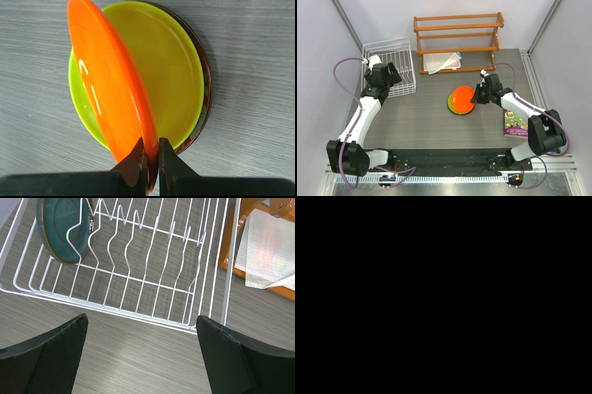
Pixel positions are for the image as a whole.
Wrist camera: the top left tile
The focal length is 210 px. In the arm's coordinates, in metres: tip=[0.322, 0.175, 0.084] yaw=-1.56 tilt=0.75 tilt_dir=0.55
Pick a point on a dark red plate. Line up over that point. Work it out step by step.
Dark red plate: pixel (204, 79)
Spot straight below the gripper: (174, 127)
Error right in the image ≈ 0.022 m
Error up in the image ≈ 0.042 m
Image right, in the arm's axes = (cos(yaw), sin(yaw)) = (cos(-1.56), sin(-1.56)) = (0.011, -1.000)
Image up, in the arm's axes = (-sin(yaw), cos(yaw)) = (1.000, 0.011)
Move = error right × image right + error up × image up = 0.022 × (0.011, -1.000) + 0.042 × (1.000, 0.011) = (0.042, -0.022) m
New position = tip + move = (0.322, 0.175) + (0.042, -0.022) = (0.364, 0.153) m
Distance to move = √(0.042² + (-0.022)²) = 0.047 m
Lined up before the move (within 0.02 m)? 0.047 ≥ 0.02, so no
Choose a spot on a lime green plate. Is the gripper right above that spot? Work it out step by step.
Lime green plate: pixel (163, 69)
Spot straight below the gripper: (174, 127)
Error right in the image ≈ -0.011 m
Error up in the image ≈ 0.050 m
Image right, in the arm's axes = (cos(yaw), sin(yaw)) = (cos(-1.56), sin(-1.56)) = (0.011, -1.000)
Image up, in the arm's axes = (-sin(yaw), cos(yaw)) = (1.000, 0.011)
Move = error right × image right + error up × image up = -0.011 × (0.011, -1.000) + 0.050 × (1.000, 0.011) = (0.050, 0.012) m
New position = tip + move = (0.322, 0.175) + (0.050, 0.012) = (0.372, 0.187) m
Distance to move = √(0.050² + 0.012²) = 0.051 m
Lined up (within 0.02 m)? 0.051 ≥ 0.02, so no
